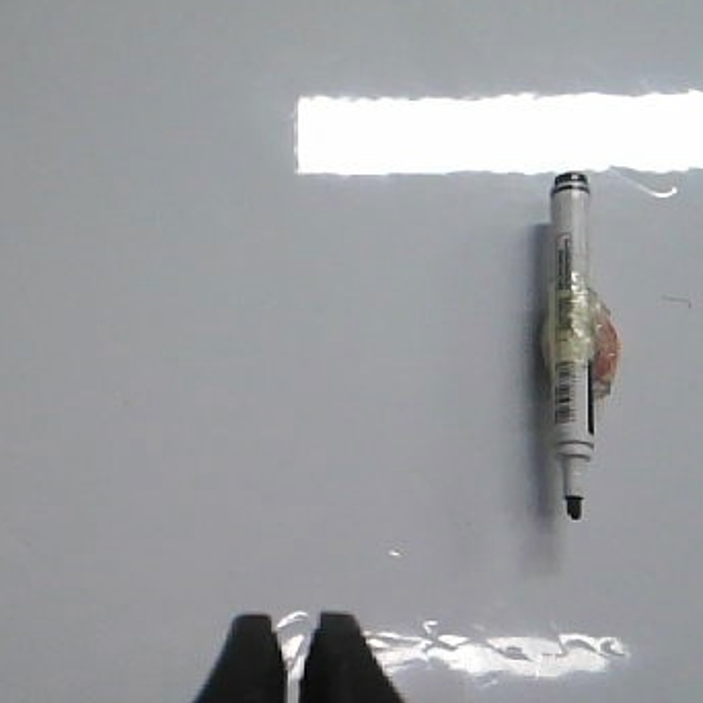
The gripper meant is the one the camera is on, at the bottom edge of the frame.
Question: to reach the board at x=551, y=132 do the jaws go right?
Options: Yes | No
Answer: Yes

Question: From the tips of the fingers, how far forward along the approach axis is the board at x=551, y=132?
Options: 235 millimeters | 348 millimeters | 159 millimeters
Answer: 348 millimeters

